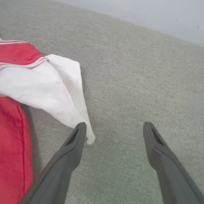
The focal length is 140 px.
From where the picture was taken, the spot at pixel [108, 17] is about 11.4 in away.
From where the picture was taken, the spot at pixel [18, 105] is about 6.8 in away.
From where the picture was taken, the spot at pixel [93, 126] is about 7.2 in away.
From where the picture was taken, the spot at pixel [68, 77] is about 6.9 in away.
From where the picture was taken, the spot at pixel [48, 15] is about 10.9 in away.
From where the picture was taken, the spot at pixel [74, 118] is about 5.5 in away.
